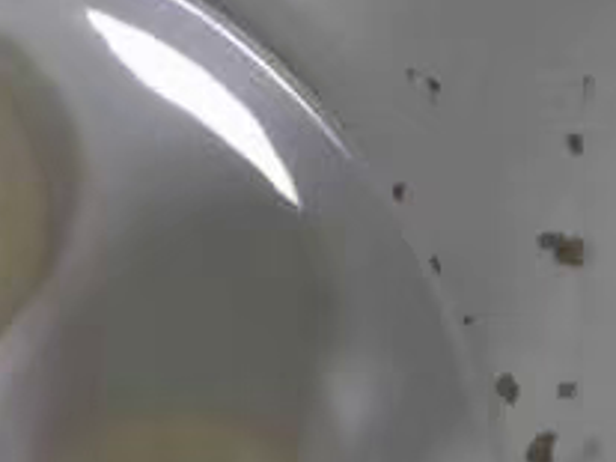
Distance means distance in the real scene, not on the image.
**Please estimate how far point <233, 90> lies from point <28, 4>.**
52 mm

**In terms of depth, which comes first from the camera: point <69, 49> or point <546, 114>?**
point <69, 49>

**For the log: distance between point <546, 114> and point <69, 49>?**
137 mm

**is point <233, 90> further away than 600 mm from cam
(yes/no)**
no

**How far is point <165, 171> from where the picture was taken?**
243 mm

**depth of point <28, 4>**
227 mm

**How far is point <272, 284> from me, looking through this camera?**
252 mm

